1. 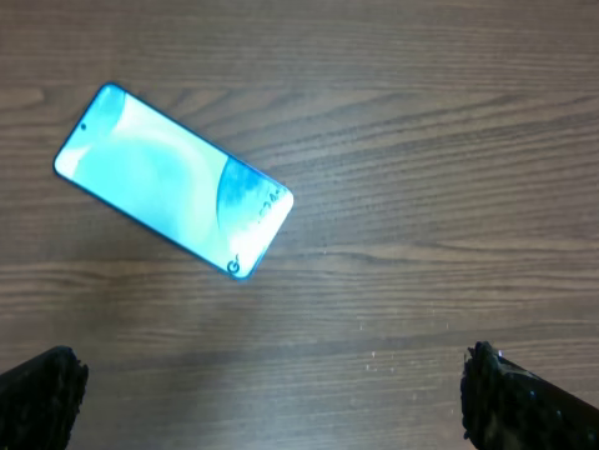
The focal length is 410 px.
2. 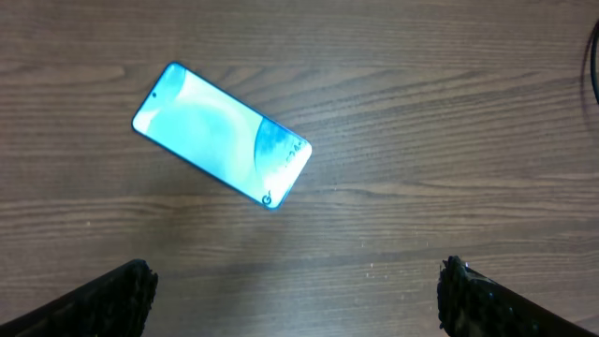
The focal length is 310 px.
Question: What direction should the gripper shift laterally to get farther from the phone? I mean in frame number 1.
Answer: Right.

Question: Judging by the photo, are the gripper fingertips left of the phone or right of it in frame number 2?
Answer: Right.

